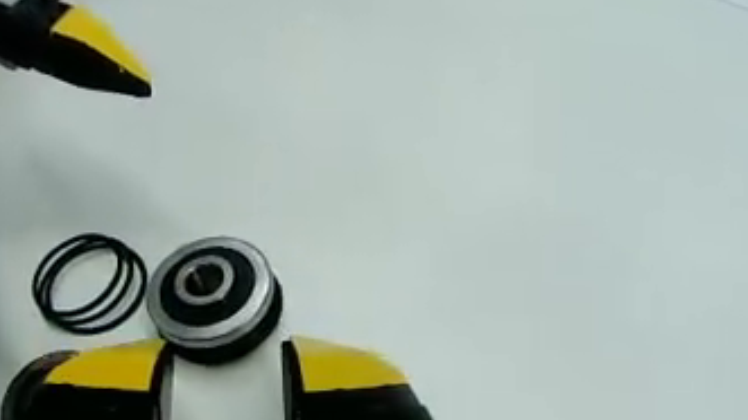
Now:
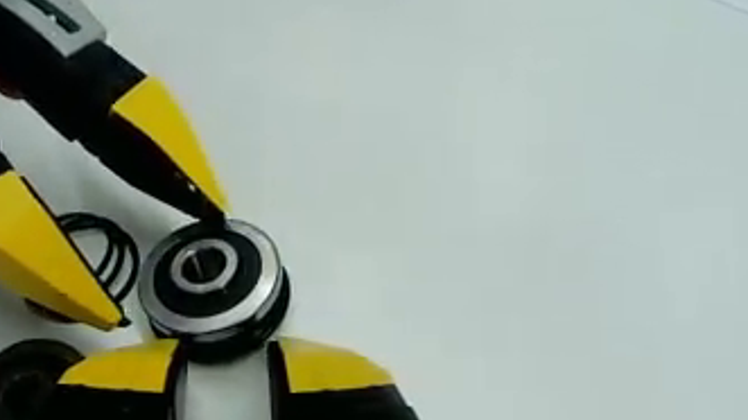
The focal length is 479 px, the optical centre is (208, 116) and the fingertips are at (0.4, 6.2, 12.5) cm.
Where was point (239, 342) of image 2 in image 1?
[236, 347]
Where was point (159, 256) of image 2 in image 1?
[164, 272]
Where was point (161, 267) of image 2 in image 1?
[166, 282]
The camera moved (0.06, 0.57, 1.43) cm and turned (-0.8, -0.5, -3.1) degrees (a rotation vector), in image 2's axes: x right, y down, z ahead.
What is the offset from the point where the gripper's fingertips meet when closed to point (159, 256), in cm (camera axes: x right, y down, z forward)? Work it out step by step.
In image 1: (164, 272)
Lens distortion: small
With the camera's turn undone = (164, 272) rotated by (0.8, 0.5, 3.1) degrees = (160, 262)
Parallax in y = 262 - 256 = 6 px, too small to triangulate
Estimated depth: about 13.9 cm
Right of the camera: about -1.5 cm
Down from the camera: about 4.2 cm
Offset = (right, down, depth) - fingertips = (-1.5, 4.2, 13.9) - (0.4, 6.2, 12.5) = (-1.9, -2.0, 1.4) cm
Is that point where the fingertips would close? no
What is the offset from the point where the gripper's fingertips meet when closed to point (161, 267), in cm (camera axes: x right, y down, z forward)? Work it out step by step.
In image 1: (166, 282)
Lens distortion: small
With the camera's turn undone = (166, 282) rotated by (0.8, 0.5, 3.1) degrees = (162, 272)
Parallax in y = 272 - 267 = 5 px, too small to triangulate
Estimated depth: about 13.5 cm
Right of the camera: about -1.4 cm
Down from the camera: about 4.4 cm
Offset = (right, down, depth) - fingertips = (-1.4, 4.4, 13.5) - (0.4, 6.2, 12.5) = (-1.8, -1.8, 1.0) cm
Is that point where the fingertips would close? maybe
